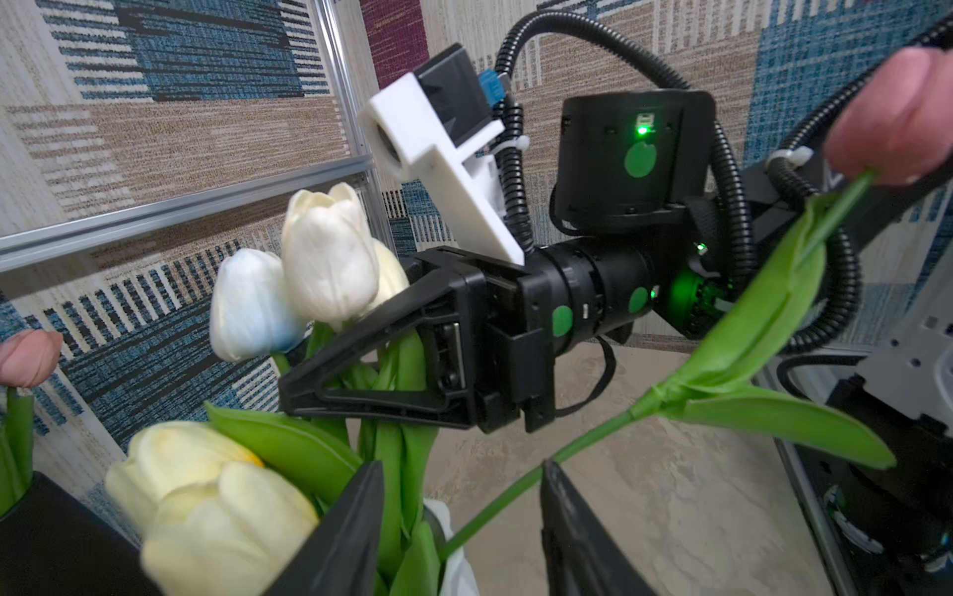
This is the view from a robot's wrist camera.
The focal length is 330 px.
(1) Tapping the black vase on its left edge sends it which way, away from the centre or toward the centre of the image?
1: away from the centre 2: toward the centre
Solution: 2: toward the centre
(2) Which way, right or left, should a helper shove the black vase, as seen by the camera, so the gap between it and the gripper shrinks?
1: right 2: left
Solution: 1: right
